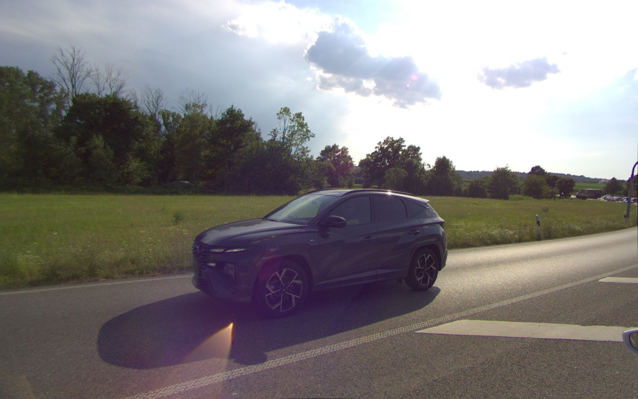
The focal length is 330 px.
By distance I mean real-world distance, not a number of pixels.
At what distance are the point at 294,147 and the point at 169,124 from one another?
24547 millimetres

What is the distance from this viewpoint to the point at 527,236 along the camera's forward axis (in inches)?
555

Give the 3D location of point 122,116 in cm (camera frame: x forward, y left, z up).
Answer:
(4365, 2656, 1097)

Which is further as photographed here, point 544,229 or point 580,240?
point 544,229

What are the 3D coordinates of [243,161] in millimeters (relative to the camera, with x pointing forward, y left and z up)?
(47344, 11247, 5689)

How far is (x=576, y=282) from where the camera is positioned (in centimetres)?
619

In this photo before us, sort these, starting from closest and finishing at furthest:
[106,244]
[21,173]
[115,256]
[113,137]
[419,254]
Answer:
[419,254]
[115,256]
[106,244]
[21,173]
[113,137]

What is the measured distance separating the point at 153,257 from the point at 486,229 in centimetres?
1213

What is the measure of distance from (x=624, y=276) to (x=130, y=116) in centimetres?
5085

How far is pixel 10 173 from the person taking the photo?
39.5m

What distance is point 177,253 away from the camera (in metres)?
7.14

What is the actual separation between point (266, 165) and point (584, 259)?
42657 mm

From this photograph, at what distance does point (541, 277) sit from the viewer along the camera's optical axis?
6466 mm

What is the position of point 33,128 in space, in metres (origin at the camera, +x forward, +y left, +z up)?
(34.38, 30.31, 7.41)

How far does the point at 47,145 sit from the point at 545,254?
44.7 m

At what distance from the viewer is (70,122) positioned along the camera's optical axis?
3898 cm

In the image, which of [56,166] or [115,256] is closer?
[115,256]

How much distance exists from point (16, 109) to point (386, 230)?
188 feet

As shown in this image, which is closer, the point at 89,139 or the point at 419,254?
the point at 419,254

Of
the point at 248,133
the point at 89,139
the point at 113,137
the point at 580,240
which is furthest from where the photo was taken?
the point at 248,133

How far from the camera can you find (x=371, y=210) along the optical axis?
5.03 metres

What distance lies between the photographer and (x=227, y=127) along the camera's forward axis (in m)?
50.7

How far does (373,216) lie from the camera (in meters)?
5.06
